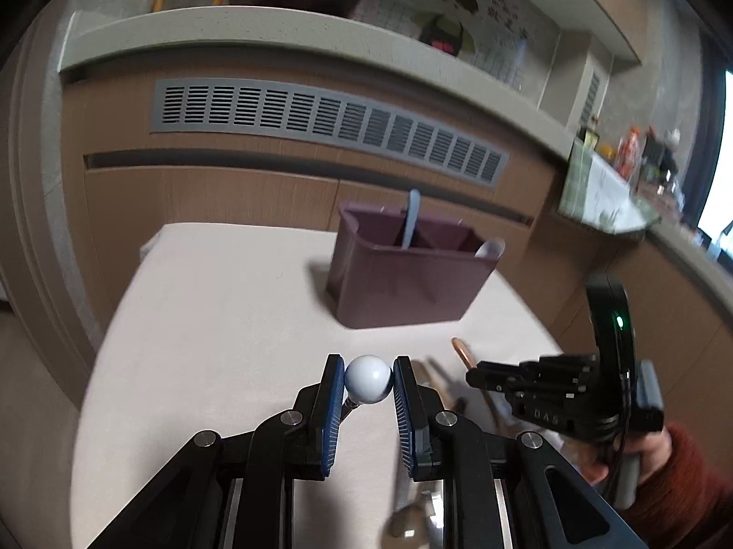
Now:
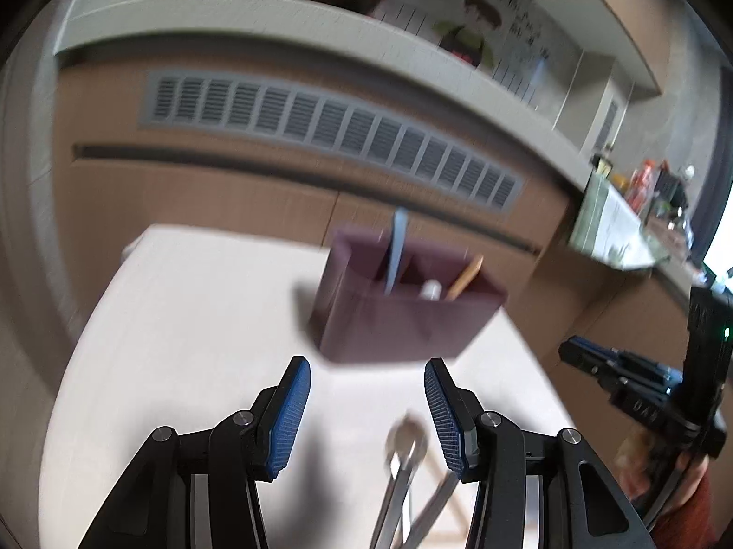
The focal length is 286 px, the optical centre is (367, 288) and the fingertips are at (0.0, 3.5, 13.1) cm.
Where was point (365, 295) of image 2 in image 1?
[374, 265]
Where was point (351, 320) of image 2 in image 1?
[363, 288]
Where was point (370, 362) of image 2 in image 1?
[383, 327]
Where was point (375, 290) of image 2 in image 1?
[383, 260]
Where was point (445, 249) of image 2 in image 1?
[441, 219]
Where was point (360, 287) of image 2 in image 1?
[369, 257]
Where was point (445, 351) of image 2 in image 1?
[449, 314]
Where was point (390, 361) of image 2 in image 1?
[401, 324]
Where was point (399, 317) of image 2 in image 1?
[406, 284]
